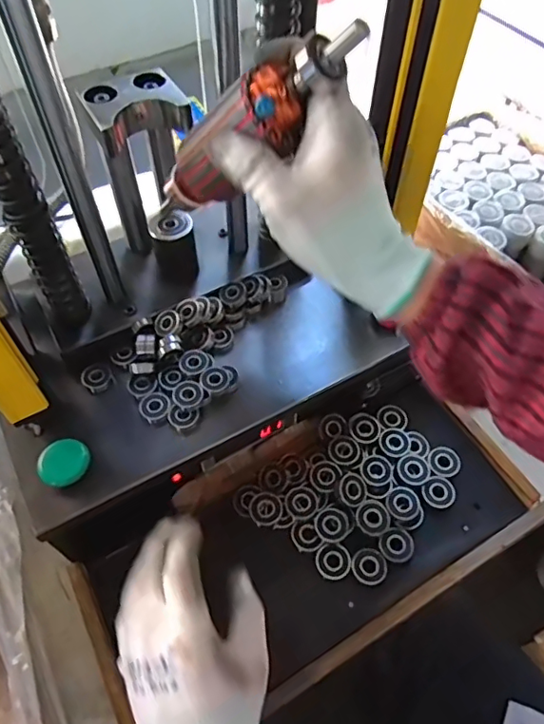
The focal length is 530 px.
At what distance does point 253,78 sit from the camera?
0.31 m

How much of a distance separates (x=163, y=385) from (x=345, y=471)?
19.2cm

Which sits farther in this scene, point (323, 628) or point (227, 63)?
point (323, 628)

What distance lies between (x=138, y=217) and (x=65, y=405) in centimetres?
18.3

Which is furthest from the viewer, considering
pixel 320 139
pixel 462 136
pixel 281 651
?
pixel 462 136

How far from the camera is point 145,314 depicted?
481 mm

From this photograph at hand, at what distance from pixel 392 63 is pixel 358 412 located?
1.058 feet

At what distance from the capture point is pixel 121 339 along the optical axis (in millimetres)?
479

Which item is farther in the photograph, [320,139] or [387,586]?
[387,586]

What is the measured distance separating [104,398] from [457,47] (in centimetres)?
37.0

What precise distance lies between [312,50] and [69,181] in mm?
198

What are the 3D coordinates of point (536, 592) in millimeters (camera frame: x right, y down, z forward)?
(585, 509, 1175)

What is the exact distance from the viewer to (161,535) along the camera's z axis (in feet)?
1.28

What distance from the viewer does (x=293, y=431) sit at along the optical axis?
534 millimetres

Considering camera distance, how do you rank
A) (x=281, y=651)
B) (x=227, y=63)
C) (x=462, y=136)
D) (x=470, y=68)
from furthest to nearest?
1. (x=470, y=68)
2. (x=462, y=136)
3. (x=281, y=651)
4. (x=227, y=63)

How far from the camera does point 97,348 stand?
472 millimetres

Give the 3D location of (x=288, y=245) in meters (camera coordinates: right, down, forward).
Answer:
(0.010, -0.069, 0.313)

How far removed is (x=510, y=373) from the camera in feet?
0.98

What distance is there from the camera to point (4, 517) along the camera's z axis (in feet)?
1.39

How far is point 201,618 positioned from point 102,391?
21.3 cm

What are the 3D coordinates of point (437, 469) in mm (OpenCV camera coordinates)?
(161, 106, 521)

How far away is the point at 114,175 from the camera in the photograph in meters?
0.45
